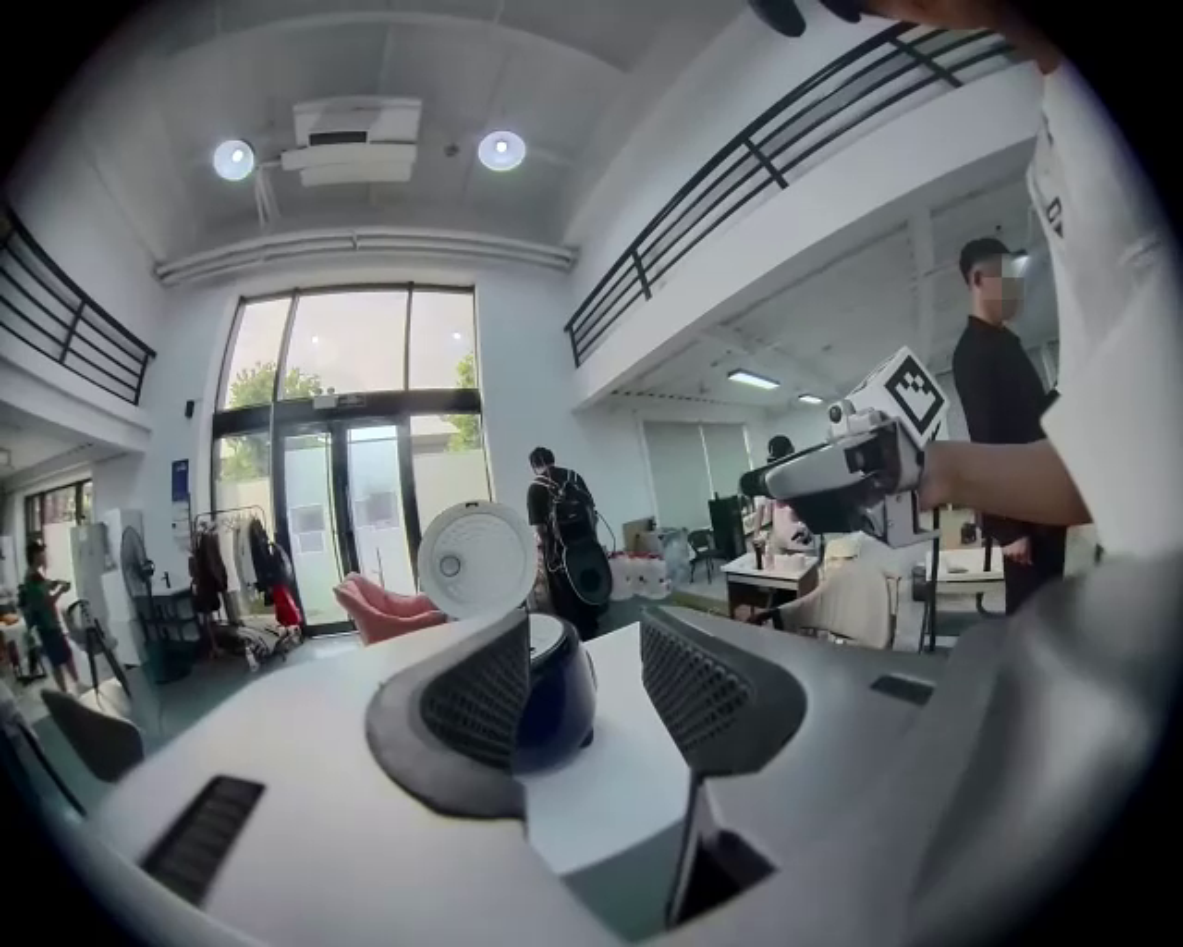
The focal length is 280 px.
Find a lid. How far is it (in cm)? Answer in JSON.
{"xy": [477, 563], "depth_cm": 59.4}
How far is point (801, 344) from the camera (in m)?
2.80
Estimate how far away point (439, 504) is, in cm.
309.9
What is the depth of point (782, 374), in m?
3.76
